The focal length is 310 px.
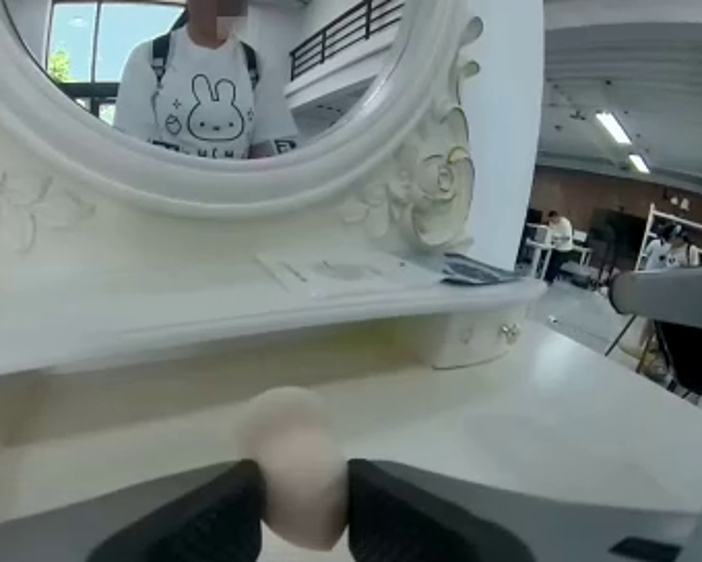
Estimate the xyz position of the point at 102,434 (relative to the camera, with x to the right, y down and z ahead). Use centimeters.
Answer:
(-17.1, 10.9, 16.0)

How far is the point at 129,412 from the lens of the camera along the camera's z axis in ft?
0.615

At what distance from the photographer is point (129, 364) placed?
23.5 centimetres

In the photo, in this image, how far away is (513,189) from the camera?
602 millimetres

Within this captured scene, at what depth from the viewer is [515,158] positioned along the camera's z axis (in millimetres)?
577

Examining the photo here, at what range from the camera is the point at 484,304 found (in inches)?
11.97

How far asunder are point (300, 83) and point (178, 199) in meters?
6.794

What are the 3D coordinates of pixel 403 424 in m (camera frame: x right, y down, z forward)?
(0.045, 0.115, 0.239)

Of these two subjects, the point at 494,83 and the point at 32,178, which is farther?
the point at 494,83

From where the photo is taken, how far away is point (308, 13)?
4941mm

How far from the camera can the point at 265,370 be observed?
277 millimetres

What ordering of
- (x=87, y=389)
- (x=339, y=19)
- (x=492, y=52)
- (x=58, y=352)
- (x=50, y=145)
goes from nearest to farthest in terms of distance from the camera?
(x=58, y=352), (x=50, y=145), (x=87, y=389), (x=492, y=52), (x=339, y=19)

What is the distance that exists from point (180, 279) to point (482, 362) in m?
0.329

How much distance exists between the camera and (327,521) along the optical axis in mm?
86

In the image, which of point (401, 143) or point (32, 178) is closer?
point (32, 178)

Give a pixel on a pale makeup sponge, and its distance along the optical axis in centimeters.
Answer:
[302,478], 9.3 centimeters

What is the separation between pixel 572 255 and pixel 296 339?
6.452 m

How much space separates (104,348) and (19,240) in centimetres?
14.8
